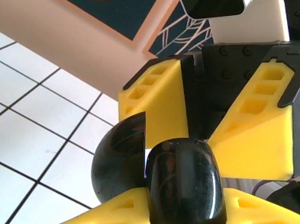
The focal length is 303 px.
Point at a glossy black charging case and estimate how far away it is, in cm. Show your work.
Position in the image: (184, 192)
Edges: (148, 209), (224, 206)
Apparent size = sqrt((224 - 148)^2 + (209 - 206)^2) = 76 px
True size ≈ 1.8 cm
Depth = focal length * true size / apparent size = 303 * 1.8 / 76 = 7.2 cm
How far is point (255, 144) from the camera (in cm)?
12.2
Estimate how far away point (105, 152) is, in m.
0.094
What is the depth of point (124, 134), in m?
0.092
